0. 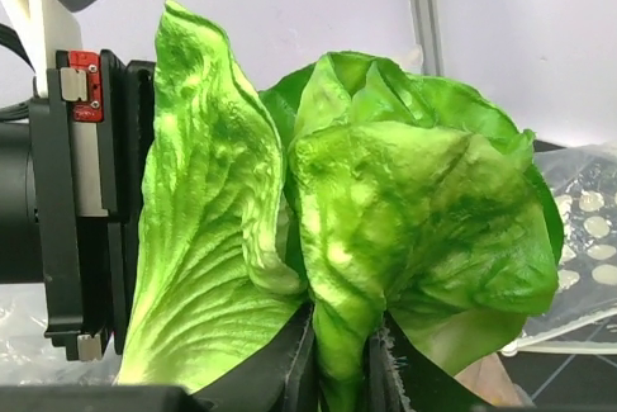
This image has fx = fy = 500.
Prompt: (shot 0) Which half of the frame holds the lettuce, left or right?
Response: Right

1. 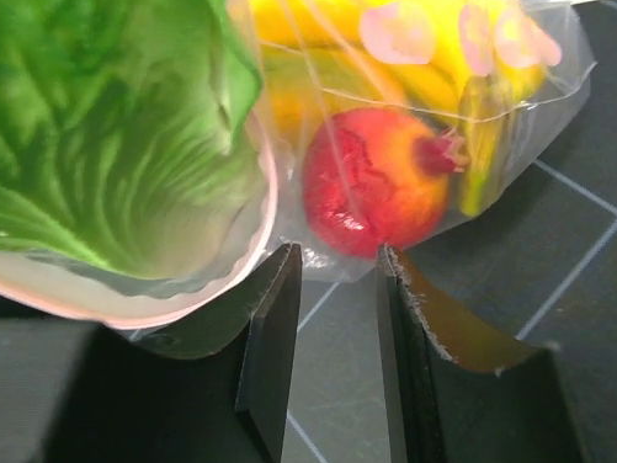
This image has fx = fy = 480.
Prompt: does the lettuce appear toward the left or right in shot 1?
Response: Left

